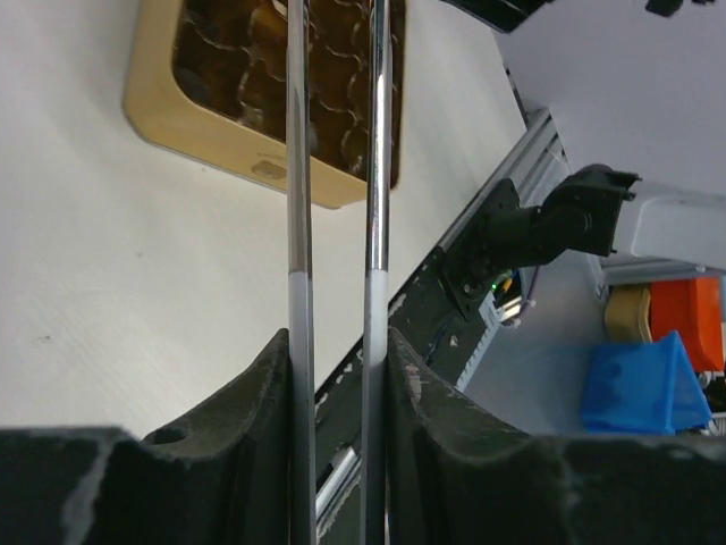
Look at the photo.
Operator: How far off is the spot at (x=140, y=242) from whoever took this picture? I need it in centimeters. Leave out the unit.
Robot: 27.2
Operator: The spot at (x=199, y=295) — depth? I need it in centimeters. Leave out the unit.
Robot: 29.6
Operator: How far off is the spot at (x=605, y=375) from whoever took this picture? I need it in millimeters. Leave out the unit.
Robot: 713
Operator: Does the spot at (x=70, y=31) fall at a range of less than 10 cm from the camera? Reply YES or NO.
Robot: NO
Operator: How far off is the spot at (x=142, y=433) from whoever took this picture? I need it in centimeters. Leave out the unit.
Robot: 26.2
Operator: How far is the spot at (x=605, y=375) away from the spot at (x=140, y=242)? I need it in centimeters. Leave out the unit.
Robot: 66.7
